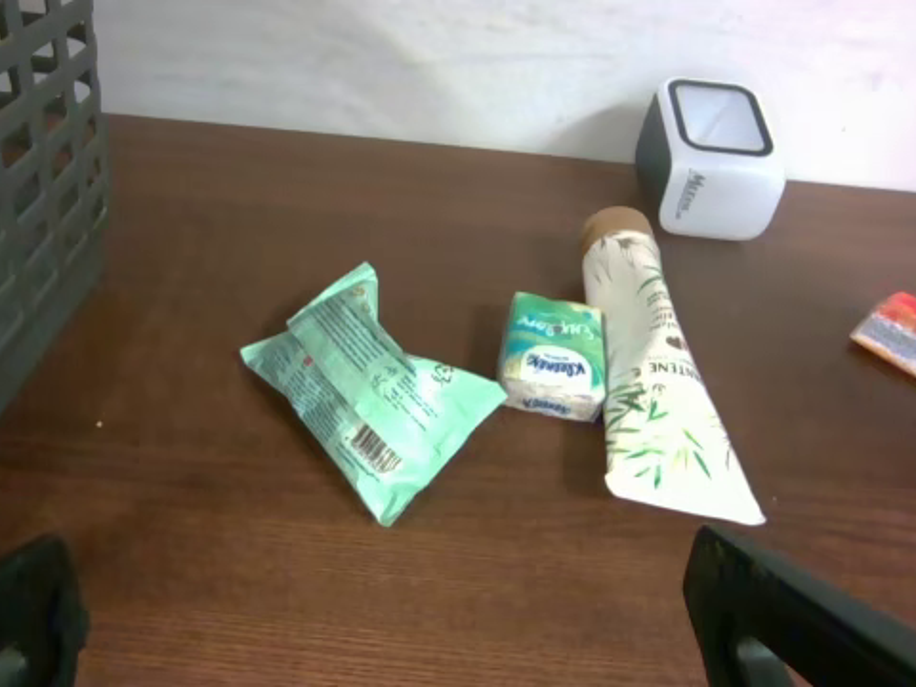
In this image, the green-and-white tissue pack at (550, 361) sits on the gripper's right.
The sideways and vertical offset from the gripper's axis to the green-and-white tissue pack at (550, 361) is 0.086 m to the right and 0.078 m down.
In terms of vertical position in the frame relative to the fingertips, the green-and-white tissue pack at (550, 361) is further up.
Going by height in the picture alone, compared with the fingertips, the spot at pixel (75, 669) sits lower.
